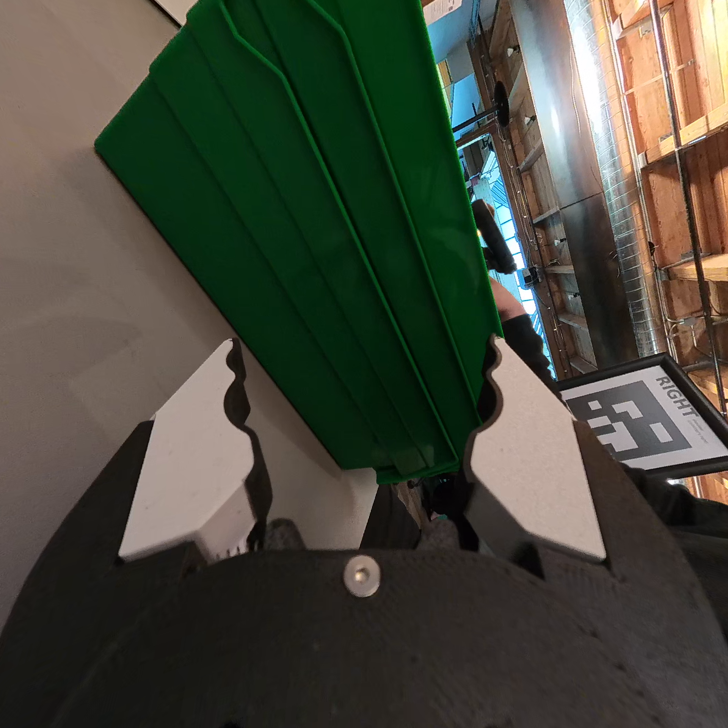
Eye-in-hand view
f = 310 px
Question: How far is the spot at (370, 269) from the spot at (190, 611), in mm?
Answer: 142 mm

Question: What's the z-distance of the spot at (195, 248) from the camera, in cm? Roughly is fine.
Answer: 17 cm

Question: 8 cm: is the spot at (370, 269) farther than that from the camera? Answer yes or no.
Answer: yes

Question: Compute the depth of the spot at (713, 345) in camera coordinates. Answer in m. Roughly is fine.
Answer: 2.92 m

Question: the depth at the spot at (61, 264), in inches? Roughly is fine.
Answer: 5 in

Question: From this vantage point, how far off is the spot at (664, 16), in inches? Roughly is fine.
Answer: 114 in

